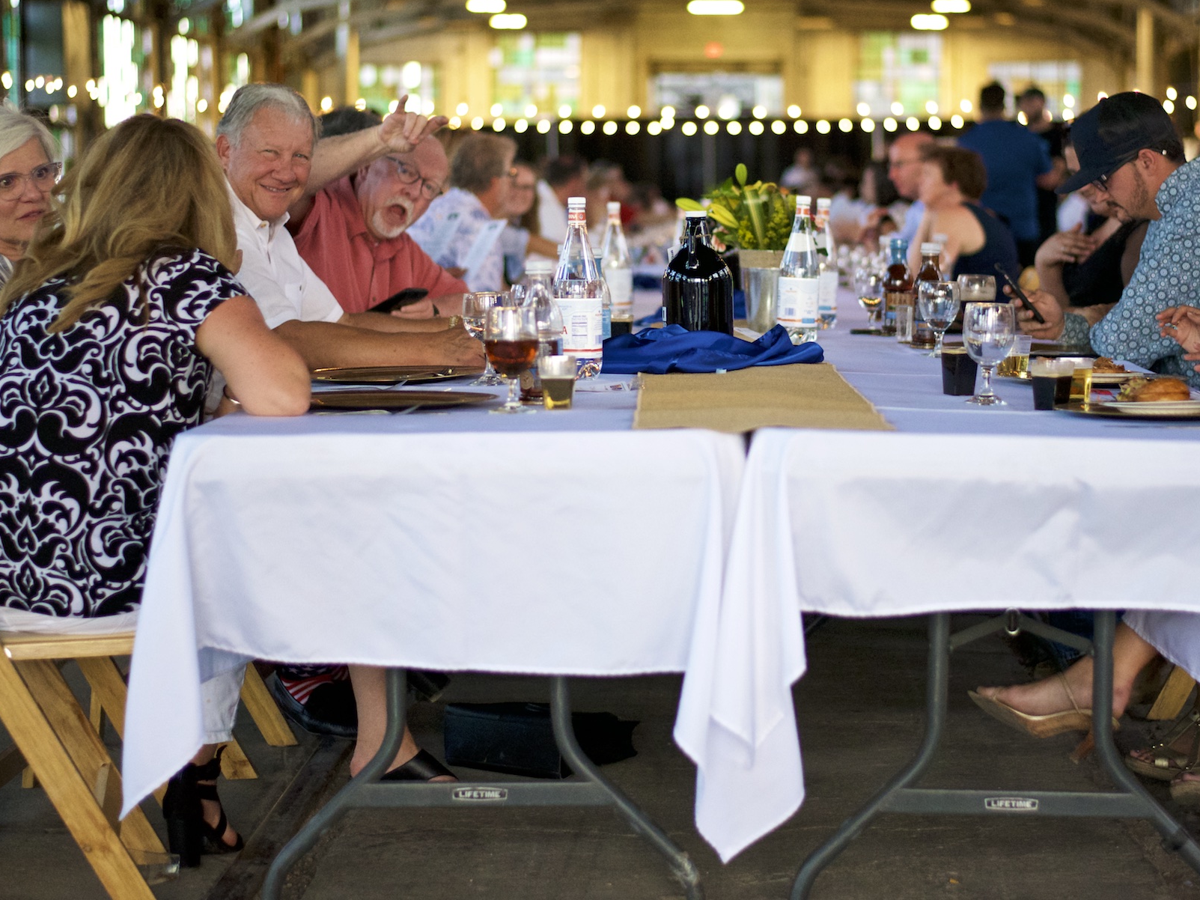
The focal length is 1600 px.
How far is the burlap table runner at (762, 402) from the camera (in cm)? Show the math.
Opposite edges: (633, 422), (885, 419)
True span ~ 34.3 cm
Apparent span = sqrt((885 - 633)**2 + (422 - 419)**2) = 252 px
Depth = focal length * true span / apparent span = 1600 * 34.3 / 252 = 217.8 cm
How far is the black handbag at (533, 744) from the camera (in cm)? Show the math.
Opposite edges: (444, 740), (631, 740)
True span ~ 32.4 cm
Apparent span = 631 - 444 = 187 px
Depth = focal length * true span / apparent span = 1600 * 32.4 / 187 = 277.2 cm
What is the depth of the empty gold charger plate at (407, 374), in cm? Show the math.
Opposite edges: (311, 374), (477, 374)
True span ~ 26.7 cm
Apparent span = 477 - 311 = 166 px
Depth = focal length * true span / apparent span = 1600 * 26.7 / 166 = 257.3 cm
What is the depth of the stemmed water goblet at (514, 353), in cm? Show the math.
Opposite edges: (510, 305), (510, 413)
True span ~ 14.7 cm
Apparent span = 413 - 305 = 108 px
Depth = focal length * true span / apparent span = 1600 * 14.7 / 108 = 217.8 cm
